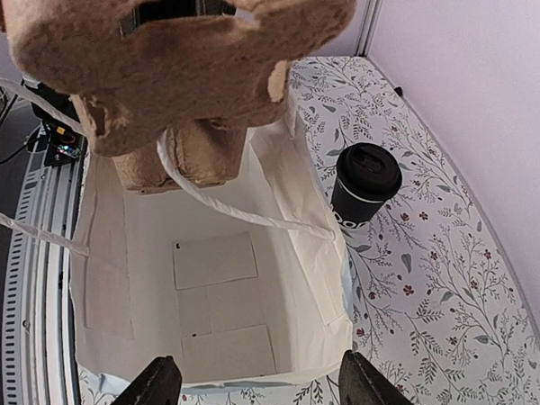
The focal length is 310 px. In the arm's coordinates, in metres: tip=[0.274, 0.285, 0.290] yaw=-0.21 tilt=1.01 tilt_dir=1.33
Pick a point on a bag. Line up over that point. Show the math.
Bag: pixel (207, 288)
Going straight down, the gripper lands at: (247, 383)
Gap right in the image ≈ -0.051 m
Gap up in the image ≈ 0.124 m
Image right, in the arm's axes = (cos(yaw), sin(yaw)) = (cos(-0.21), sin(-0.21)) = (0.978, -0.208)
Image up, in the arm's axes = (-sin(yaw), cos(yaw)) = (0.208, 0.978)
Move = gap right × image right + gap up × image up = -0.051 × (0.978, -0.208) + 0.124 × (0.208, 0.978) = (-0.024, 0.132) m
Target = tip + move = (0.274, 0.285) + (-0.024, 0.132) = (0.250, 0.417) m
Length of the move = √((-0.024)² + 0.132²) = 0.134 m
Lined up before the move (within 0.02 m)? 0.134 ≥ 0.02, so no
